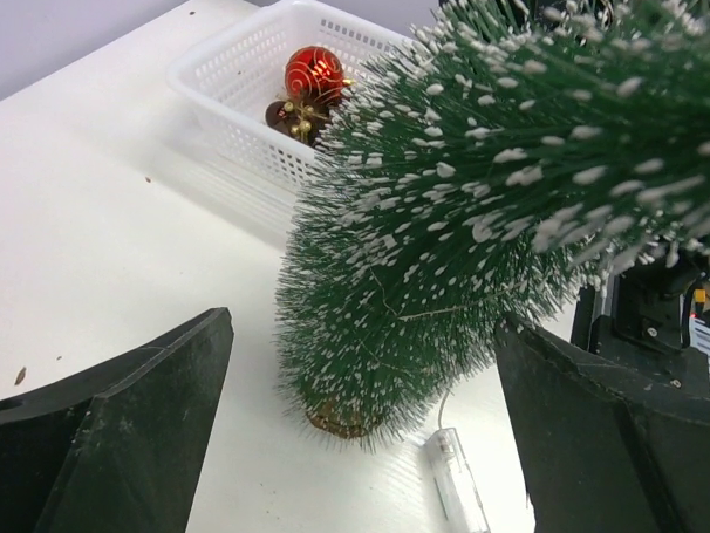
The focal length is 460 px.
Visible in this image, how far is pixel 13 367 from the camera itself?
0.364 meters

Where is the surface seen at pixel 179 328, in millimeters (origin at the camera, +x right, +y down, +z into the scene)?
(-47, 17, 123)

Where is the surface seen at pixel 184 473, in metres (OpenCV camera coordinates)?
(-0.042, 0.051, 0.112)

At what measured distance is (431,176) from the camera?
137 millimetres

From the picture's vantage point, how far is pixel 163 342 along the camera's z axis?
0.111m

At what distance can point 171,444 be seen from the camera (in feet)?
0.342

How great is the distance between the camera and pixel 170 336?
0.115 m

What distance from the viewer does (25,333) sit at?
15.02 inches

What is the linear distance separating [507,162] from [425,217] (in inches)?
1.52

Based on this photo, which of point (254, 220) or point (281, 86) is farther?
point (281, 86)

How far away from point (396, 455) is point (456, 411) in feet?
0.220

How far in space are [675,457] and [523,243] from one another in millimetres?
95

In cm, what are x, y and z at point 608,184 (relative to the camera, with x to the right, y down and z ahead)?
(5.3, -1.7, 9.5)

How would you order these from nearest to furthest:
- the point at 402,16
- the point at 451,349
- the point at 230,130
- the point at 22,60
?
1. the point at 451,349
2. the point at 230,130
3. the point at 22,60
4. the point at 402,16

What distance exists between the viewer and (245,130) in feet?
1.483

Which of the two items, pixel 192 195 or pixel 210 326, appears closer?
pixel 210 326

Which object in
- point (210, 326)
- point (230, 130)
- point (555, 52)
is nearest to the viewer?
point (555, 52)

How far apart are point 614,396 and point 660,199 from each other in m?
0.041

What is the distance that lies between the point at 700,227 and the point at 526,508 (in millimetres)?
342

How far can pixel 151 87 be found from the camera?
60.1 centimetres

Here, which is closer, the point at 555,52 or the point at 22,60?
the point at 555,52

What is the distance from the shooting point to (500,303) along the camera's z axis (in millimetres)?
177
